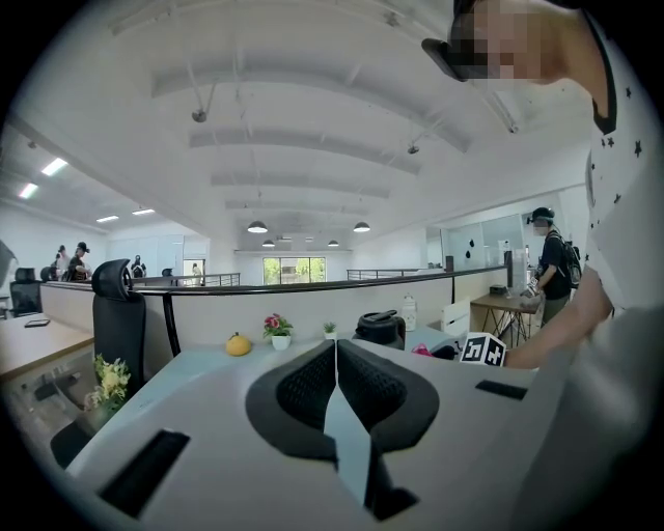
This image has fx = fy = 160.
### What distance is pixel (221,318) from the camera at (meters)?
0.587 m

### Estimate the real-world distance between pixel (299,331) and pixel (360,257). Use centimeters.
637.8 cm

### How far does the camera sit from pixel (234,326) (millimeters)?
599 mm

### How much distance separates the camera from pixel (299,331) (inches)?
26.8 in

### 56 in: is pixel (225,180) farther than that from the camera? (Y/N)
Y

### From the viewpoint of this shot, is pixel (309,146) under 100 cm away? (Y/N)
N

